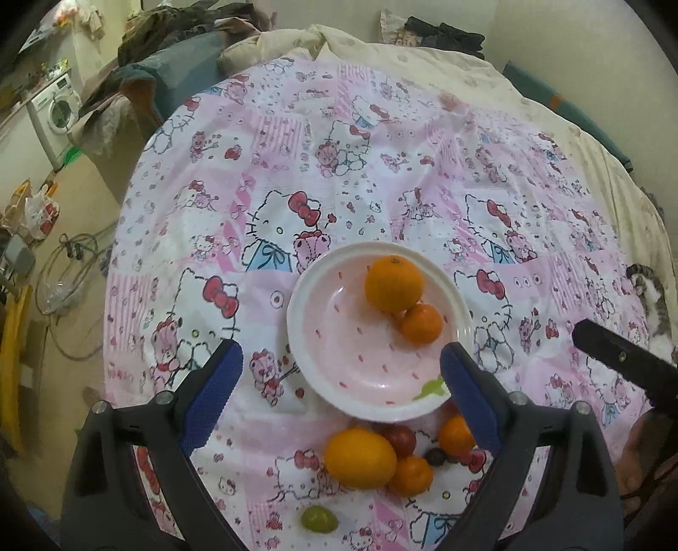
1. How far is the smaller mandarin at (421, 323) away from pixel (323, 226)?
Around 0.163 metres.
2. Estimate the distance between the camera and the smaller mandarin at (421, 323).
Somewhere near 0.252 metres.
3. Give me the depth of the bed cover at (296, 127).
0.416 metres.
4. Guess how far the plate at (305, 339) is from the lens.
That's 0.241 metres.
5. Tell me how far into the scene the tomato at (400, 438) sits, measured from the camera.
Estimated at 0.199 metres.
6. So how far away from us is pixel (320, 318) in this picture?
0.266 metres.
